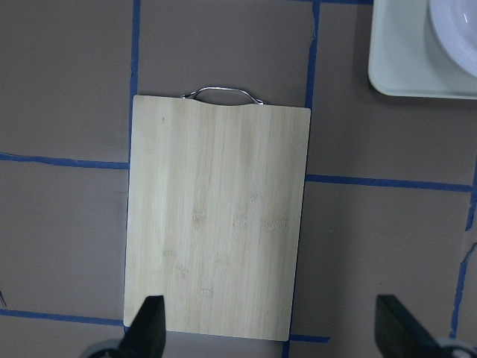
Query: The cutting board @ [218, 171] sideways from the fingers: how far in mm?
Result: left by 46
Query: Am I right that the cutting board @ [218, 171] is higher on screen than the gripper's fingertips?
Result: yes
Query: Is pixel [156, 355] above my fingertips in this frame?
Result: no
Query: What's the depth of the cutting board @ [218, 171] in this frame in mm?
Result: 481
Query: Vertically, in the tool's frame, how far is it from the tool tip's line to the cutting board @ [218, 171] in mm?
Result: up by 33
